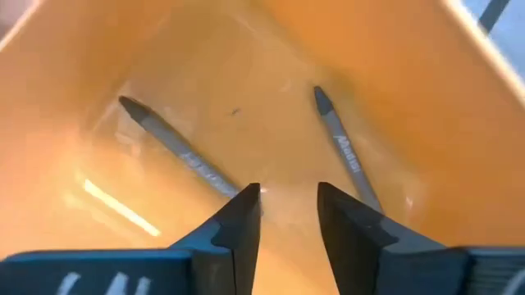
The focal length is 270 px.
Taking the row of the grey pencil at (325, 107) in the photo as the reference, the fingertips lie below it.
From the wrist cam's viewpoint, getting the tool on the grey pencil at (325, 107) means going up.
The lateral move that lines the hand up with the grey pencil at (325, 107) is 2.0 centimetres to the right.
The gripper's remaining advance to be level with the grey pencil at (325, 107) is 4.6 centimetres.
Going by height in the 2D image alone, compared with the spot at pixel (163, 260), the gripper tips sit higher.
